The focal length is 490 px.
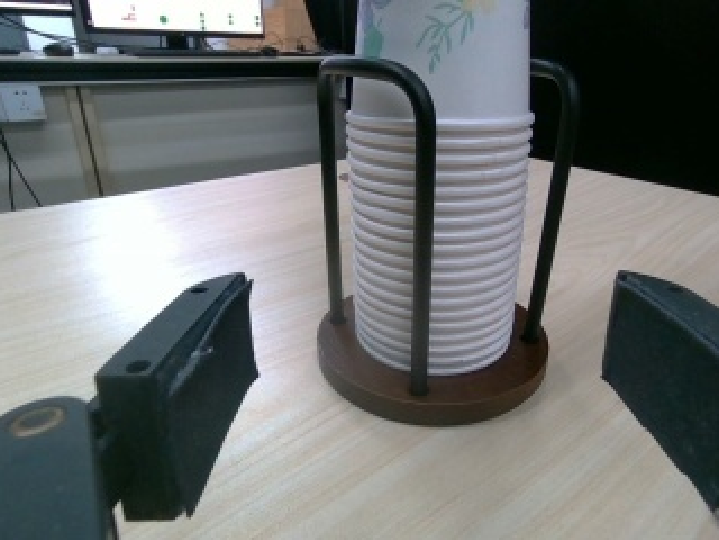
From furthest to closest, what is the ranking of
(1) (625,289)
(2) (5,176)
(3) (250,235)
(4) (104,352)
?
(2) (5,176), (3) (250,235), (4) (104,352), (1) (625,289)

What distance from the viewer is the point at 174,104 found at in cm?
145.5

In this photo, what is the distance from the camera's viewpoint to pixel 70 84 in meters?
1.258

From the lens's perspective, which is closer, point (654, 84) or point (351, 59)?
point (351, 59)

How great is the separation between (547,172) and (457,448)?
1.550 ft

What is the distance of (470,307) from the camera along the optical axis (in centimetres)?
18.4

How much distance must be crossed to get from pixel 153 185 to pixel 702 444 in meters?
1.606

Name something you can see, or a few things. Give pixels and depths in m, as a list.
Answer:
- flower-printed cup (446, 43): 0.151 m

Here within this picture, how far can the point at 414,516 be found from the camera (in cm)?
15.1

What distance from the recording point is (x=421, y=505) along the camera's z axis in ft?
0.508

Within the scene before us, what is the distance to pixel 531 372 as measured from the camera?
198 mm

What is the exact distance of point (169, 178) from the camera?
4.998 feet

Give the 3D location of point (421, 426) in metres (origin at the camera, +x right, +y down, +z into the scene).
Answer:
(0.024, 0.060, 0.187)

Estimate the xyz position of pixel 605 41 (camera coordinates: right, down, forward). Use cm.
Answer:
(34.1, -31.6, 65.5)

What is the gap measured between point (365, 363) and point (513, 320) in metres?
0.068

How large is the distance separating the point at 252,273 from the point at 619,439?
22.0 cm

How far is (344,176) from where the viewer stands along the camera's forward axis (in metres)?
0.525

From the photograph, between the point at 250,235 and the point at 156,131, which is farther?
the point at 156,131
